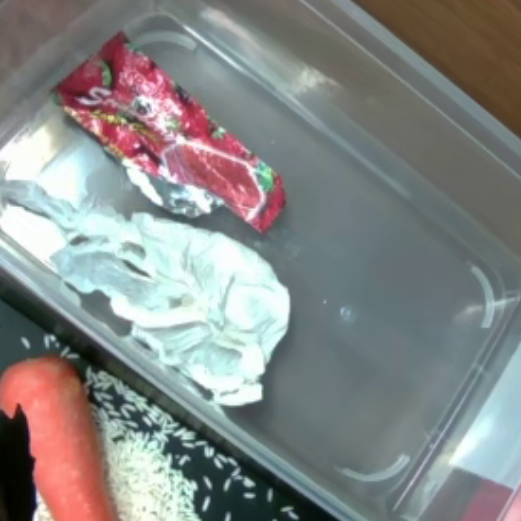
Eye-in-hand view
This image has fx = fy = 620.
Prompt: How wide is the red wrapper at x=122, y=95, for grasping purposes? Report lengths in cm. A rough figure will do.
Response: 5 centimetres

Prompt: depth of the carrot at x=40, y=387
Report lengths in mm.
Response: 283 millimetres

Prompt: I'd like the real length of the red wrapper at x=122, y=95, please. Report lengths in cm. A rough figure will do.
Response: 14 centimetres

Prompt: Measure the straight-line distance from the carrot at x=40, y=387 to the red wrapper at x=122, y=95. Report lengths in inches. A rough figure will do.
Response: 6 inches

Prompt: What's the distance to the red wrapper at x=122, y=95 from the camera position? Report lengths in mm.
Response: 345 millimetres

